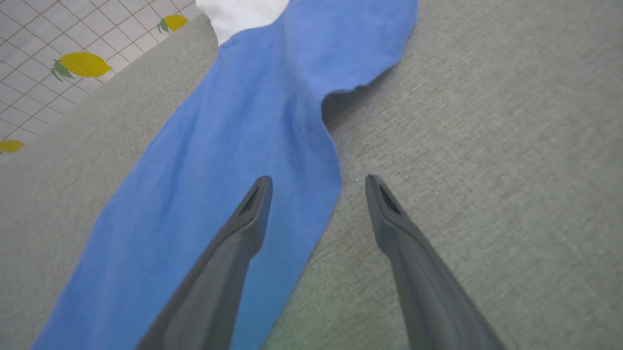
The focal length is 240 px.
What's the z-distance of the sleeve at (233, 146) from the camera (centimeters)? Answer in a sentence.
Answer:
Relative to the camera, the sleeve at (233, 146) sits at a depth of 14.2 centimeters.
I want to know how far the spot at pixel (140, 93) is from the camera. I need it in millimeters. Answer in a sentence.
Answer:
Relative to the camera, the spot at pixel (140, 93) sits at a depth of 203 millimeters.
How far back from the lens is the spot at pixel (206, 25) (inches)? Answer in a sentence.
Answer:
Measured from the camera, the spot at pixel (206, 25) is 8.8 inches away.
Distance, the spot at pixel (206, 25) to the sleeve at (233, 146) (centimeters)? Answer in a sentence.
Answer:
Going straight from the spot at pixel (206, 25) to the sleeve at (233, 146) covers 15.7 centimeters.
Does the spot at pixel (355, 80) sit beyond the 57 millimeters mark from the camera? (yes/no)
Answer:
Yes.
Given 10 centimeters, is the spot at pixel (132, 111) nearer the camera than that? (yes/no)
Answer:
No.
